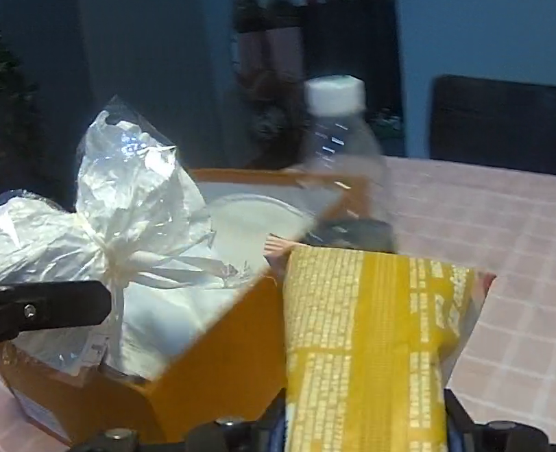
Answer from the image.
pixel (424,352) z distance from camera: 0.12 m
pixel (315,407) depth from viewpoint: 0.11 m
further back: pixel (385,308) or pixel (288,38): Pixel (288,38)
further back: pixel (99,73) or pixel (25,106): Pixel (99,73)
